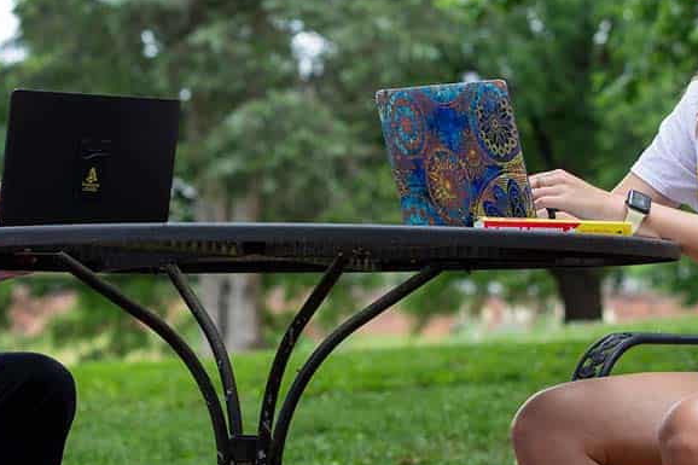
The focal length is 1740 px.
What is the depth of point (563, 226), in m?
2.92
